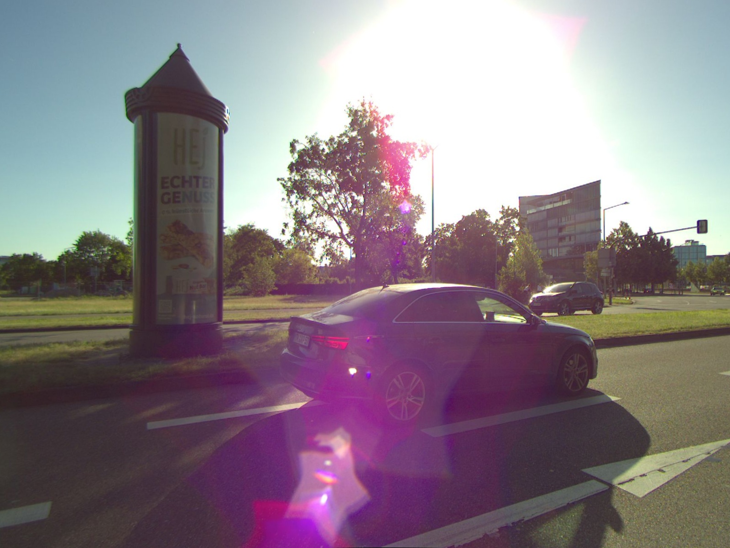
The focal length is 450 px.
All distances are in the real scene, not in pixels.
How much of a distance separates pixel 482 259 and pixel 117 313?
2559 inches

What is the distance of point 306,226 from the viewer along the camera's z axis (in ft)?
83.2

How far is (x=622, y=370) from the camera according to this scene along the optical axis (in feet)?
22.7

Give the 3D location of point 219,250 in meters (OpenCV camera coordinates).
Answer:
(-2.70, -0.41, 8.53)

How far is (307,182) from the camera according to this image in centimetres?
2469

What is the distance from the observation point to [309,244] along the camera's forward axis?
26646 millimetres

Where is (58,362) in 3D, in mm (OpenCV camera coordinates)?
(-4409, 1225, 6733)

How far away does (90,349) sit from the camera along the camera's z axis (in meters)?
8.44

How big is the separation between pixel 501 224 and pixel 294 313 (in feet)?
259

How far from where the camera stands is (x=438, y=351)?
457 centimetres

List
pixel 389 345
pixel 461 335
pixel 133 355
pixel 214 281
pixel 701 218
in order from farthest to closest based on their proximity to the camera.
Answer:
pixel 701 218, pixel 214 281, pixel 133 355, pixel 461 335, pixel 389 345

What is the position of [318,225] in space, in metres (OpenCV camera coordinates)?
(-2.59, -2.58, 25.17)

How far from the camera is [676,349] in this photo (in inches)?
358

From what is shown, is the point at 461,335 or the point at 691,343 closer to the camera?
the point at 461,335

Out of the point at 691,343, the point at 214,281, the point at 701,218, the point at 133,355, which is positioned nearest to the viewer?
the point at 133,355

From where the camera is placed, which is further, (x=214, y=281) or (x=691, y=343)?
(x=691, y=343)

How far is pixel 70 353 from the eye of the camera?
7749 mm

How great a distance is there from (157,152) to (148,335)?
2898mm

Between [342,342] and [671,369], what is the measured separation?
5.90 m

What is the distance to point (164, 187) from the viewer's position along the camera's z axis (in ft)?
25.3

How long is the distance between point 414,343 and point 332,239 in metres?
22.0

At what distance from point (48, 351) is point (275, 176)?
55.7 feet

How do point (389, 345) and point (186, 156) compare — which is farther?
point (186, 156)
